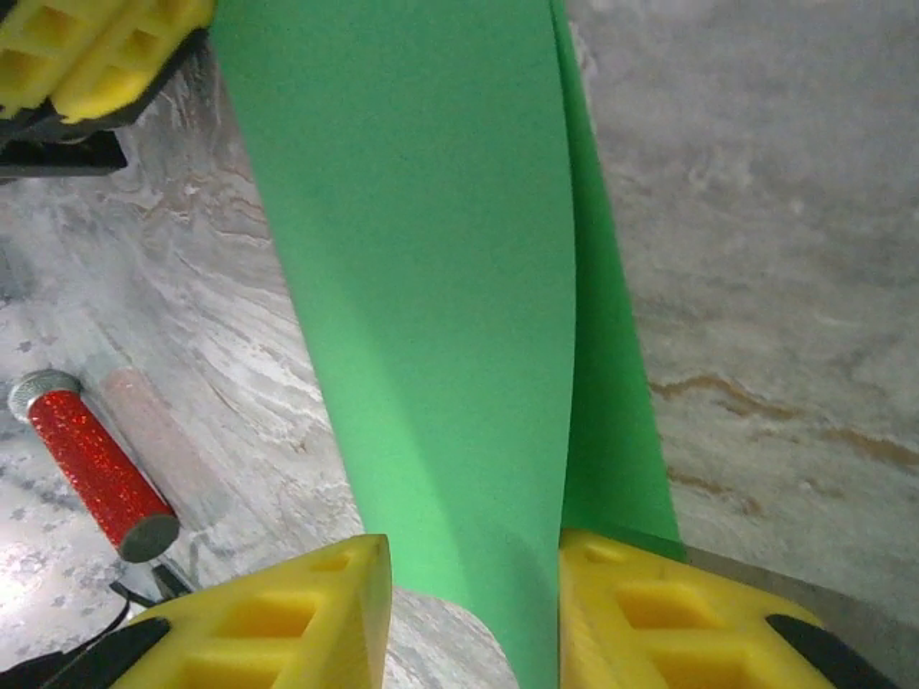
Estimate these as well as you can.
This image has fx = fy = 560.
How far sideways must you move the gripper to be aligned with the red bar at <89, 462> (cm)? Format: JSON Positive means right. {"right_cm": -27.2}
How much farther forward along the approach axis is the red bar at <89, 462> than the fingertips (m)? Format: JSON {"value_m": 0.263}
